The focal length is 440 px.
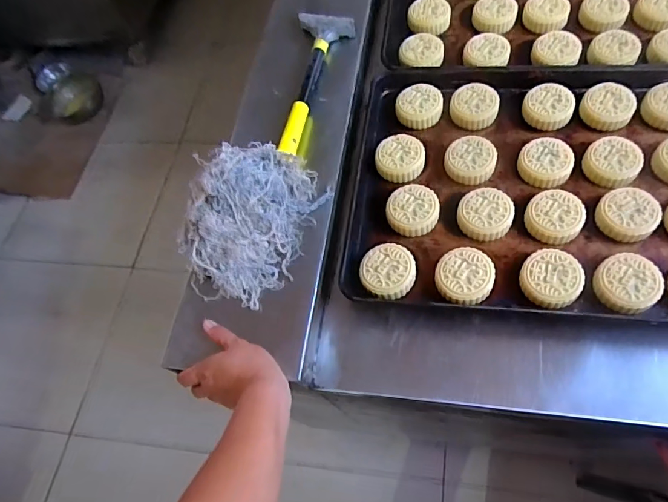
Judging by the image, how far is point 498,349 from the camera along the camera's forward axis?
1.725 ft

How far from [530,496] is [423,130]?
1.046 meters

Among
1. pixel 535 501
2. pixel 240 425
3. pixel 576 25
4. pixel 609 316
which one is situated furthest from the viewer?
pixel 535 501

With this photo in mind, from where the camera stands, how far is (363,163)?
65.7 centimetres

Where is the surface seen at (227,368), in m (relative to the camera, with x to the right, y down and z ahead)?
(-0.118, 0.132, 0.497)

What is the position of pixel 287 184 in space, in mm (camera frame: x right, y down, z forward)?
(-60, -88, 607)

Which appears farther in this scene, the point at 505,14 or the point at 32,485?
the point at 32,485

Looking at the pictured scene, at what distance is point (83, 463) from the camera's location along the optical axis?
150.7 cm

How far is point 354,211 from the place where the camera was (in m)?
0.622

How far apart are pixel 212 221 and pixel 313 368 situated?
22.2cm

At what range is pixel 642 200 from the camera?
52.9cm

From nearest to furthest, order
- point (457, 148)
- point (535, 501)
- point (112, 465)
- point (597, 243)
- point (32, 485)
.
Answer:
point (597, 243)
point (457, 148)
point (535, 501)
point (32, 485)
point (112, 465)

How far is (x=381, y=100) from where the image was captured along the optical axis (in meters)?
0.716

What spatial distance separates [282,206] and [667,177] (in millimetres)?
511

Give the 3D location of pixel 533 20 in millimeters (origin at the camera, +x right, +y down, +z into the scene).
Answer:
(333, -381, 729)

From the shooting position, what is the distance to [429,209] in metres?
0.587

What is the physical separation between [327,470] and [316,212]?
0.873 meters

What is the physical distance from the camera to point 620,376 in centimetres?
48.1

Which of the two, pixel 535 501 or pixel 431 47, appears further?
pixel 535 501

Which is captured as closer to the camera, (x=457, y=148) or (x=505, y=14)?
(x=457, y=148)

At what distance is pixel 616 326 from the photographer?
508 millimetres

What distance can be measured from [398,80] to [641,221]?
0.413 metres

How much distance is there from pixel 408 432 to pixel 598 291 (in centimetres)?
87.8
